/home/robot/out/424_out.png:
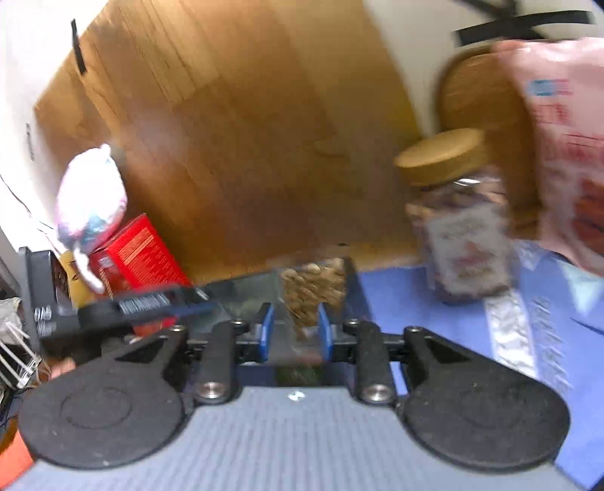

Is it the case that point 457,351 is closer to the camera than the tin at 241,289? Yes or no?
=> Yes.
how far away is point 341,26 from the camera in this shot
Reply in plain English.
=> The estimated depth of point 341,26 from the camera is 21.8 centimeters.
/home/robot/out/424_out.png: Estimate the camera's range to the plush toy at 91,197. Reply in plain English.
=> The z-distance from the camera to the plush toy at 91,197 is 29.6 centimeters.
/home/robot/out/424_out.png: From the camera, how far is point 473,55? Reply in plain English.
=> In camera coordinates, point 473,55 has a depth of 19.7 centimeters.
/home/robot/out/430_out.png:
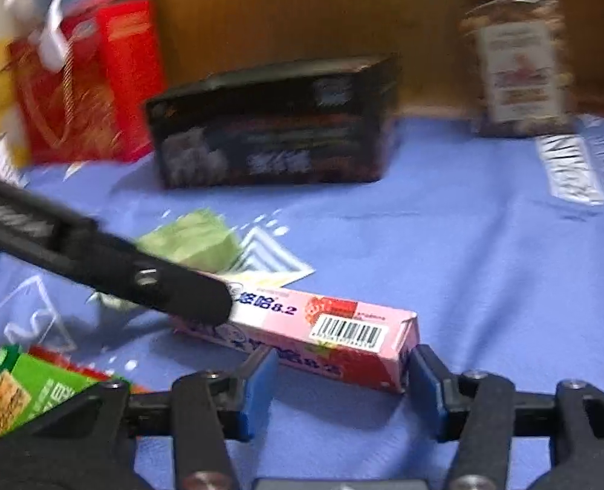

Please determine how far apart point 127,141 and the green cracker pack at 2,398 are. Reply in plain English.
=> A straight line from point 127,141 to the green cracker pack at 2,398 would be 41.2 centimeters long.
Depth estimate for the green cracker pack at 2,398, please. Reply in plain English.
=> The green cracker pack at 2,398 sits 14.3 centimeters from the camera.
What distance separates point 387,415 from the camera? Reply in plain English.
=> Looking through the camera, point 387,415 is about 14.4 centimeters away.
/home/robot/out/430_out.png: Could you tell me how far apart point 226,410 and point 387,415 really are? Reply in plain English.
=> The Euclidean distance from point 226,410 to point 387,415 measures 7.4 centimeters.
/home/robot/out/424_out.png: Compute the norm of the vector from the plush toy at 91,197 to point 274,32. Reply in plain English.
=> The 3D distance between the plush toy at 91,197 and point 274,32 comes to 30.0 centimeters.
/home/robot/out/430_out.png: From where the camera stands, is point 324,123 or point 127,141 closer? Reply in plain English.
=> In the depth comparison of point 324,123 and point 127,141, the closer one is point 324,123.
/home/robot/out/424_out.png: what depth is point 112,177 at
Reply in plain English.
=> By my estimate, point 112,177 is 31.5 centimeters from the camera.
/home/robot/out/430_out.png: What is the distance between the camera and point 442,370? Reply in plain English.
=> Relative to the camera, point 442,370 sits at a depth of 10.3 centimeters.
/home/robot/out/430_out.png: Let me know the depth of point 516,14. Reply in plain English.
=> The depth of point 516,14 is 31.9 centimeters.
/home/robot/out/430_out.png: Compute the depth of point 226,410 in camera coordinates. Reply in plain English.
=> Measured from the camera, point 226,410 is 9.1 centimeters away.
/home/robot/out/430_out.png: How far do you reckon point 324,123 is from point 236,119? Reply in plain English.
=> Taking depth into account, point 324,123 and point 236,119 are 7.2 centimeters apart.
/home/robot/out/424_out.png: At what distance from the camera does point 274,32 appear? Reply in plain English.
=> In camera coordinates, point 274,32 has a depth of 23.9 centimeters.
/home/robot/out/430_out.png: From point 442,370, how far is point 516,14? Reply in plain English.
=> A string stretched from point 442,370 to point 516,14 would measure 34.7 centimeters.
